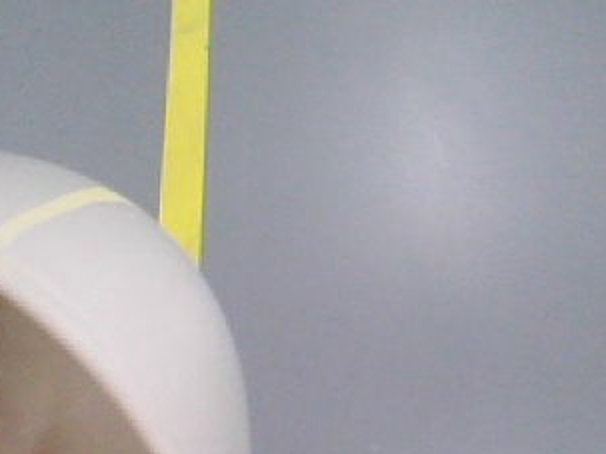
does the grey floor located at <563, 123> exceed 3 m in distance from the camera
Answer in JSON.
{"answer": false}
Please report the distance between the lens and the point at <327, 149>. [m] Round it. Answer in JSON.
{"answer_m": 1.3}
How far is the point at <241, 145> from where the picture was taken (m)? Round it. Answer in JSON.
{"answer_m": 1.3}
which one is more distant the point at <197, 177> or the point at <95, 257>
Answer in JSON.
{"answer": "point at <197, 177>"}
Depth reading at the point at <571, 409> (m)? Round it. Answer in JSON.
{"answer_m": 1.1}
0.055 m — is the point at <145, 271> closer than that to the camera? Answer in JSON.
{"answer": false}
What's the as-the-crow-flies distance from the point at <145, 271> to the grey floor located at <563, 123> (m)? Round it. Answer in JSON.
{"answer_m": 1.3}
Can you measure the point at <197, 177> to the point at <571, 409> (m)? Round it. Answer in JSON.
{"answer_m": 0.5}
